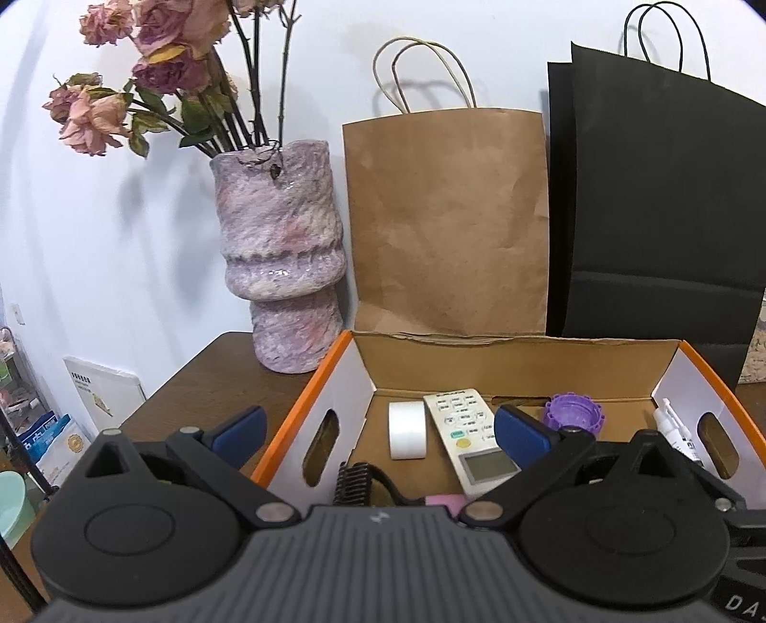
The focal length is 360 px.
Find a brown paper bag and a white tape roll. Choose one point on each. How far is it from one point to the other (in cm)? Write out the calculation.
Brown paper bag: at (448, 225), depth ≈ 32.8 cm
White tape roll: at (407, 430), depth ≈ 24.7 cm
Gap across the image ≈ 17.5 cm
Depth gap = 32.8 − 24.7 = 8.1 cm
Total distance = √(gap across the image² + depth gap²) = √(17.5² + 8.1²) = 19.3 cm
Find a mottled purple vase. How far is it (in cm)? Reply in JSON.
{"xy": [280, 268], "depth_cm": 32.5}
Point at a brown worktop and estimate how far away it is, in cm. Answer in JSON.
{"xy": [201, 378], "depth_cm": 38.8}
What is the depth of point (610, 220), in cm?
24.8
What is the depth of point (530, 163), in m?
0.290
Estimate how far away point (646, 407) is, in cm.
27.8
